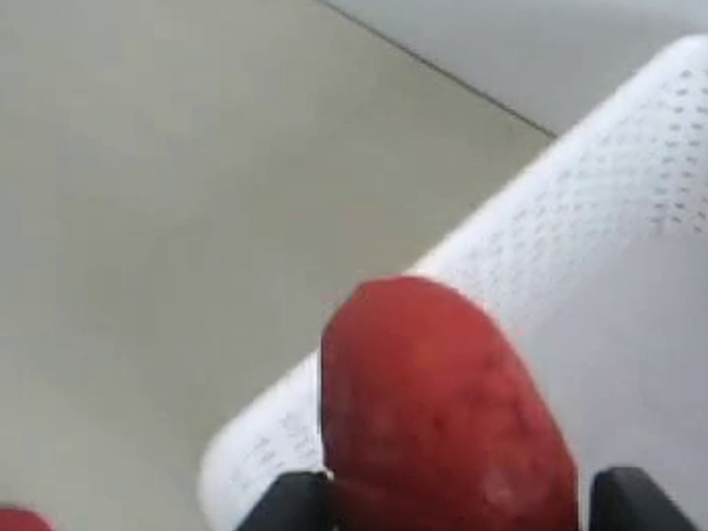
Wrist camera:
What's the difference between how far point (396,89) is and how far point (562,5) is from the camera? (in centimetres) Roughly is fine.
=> 7
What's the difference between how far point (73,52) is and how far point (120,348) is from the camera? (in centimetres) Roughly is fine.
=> 8
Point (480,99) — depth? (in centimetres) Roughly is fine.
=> 42
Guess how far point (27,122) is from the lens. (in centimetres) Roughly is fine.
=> 44
